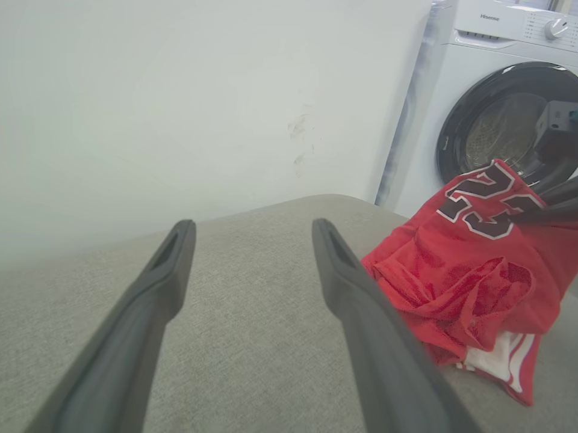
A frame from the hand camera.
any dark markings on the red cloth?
Yes, black with white edging.
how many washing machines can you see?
There is one washing machine in view.
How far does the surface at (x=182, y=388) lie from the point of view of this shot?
Approximately 204 mm
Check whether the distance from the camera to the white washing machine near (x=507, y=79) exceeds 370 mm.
Yes
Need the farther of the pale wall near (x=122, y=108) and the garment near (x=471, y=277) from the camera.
The pale wall
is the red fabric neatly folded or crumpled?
It's crumpled and bunched up.
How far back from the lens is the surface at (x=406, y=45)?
Approximately 947 mm
